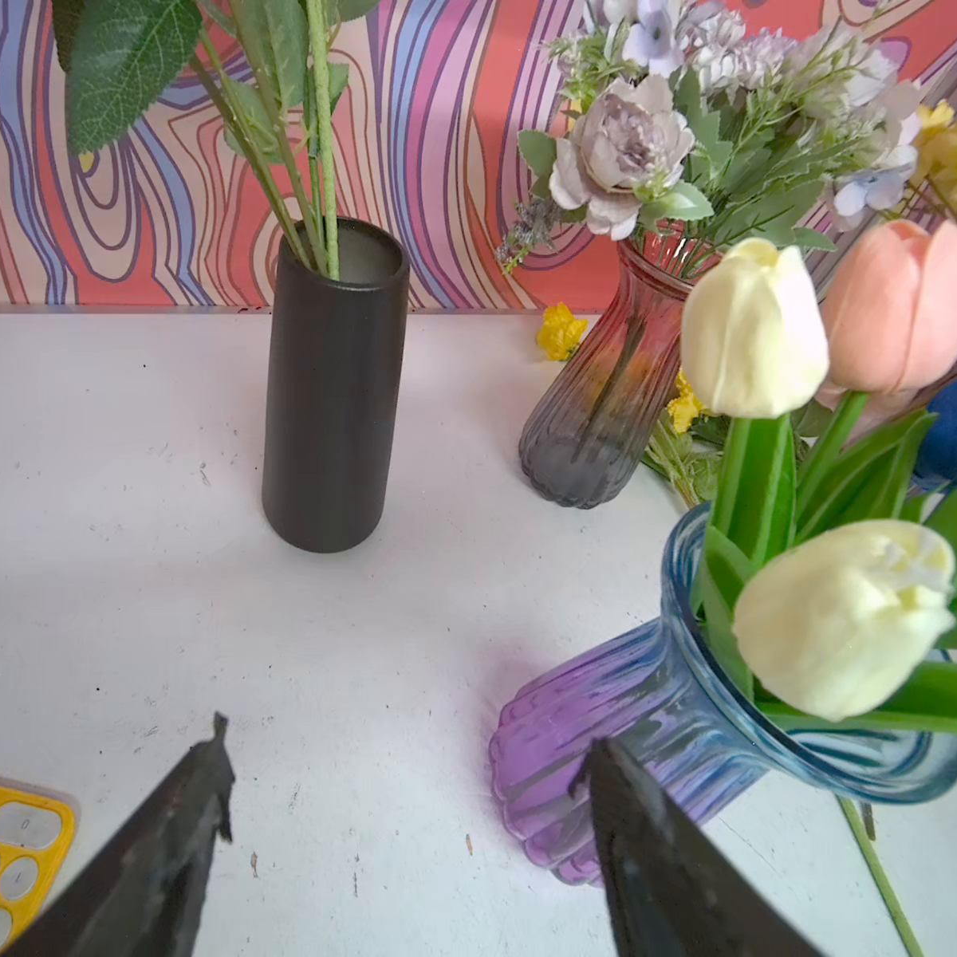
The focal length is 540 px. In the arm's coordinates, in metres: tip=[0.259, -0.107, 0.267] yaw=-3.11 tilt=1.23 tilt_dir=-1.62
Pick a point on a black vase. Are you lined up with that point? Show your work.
Black vase: at (338, 324)
Spot straight below the gripper: (304, 923)
Offset right in the picture ~ -0.022 m (measured in the arm's xy plane; from this camera angle, the point appears right of the landing spot)
Offset up in the picture ~ 0.212 m
Picture right, in the arm's axes = (cos(yaw), sin(yaw)) = (cos(-3.11), sin(-3.11)) = (-1.000, -0.032)
Picture up, in the arm's axes = (-sin(yaw), cos(yaw)) = (0.032, -1.000)
Move = offset right * picture right + offset up * picture up = -0.022 * (-1.000, -0.032) + 0.212 * (0.032, -1.000) = (0.029, -0.211) m
Goal = tip + move = (0.259, -0.107) + (0.029, -0.211) = (0.288, -0.318) m
Distance to move = sqrt(0.029**2 + (-0.211)**2) = 0.213 m
Lined up (within 0.02 m)? 0.213 >= 0.02, so no
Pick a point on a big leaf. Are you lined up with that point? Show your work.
Big leaf: at (136, 37)
Spot straight below the gripper: (304, 923)
Offset right in the picture ~ -0.092 m
Offset up in the picture ~ 0.169 m
Picture right, in the arm's axes = (cos(yaw), sin(yaw)) = (cos(-3.11), sin(-3.11)) = (-1.000, -0.032)
Picture up, in the arm's axes = (-sin(yaw), cos(yaw)) = (0.032, -1.000)
Move = offset right * picture right + offset up * picture up = -0.092 * (-1.000, -0.032) + 0.169 * (0.032, -1.000) = (0.097, -0.166) m
Goal = tip + move = (0.259, -0.107) + (0.097, -0.166) = (0.356, -0.273) m
Distance to move = sqrt(0.097**2 + (-0.166)**2) = 0.192 m
Lined up (within 0.02 m)? 0.192 >= 0.02, so no
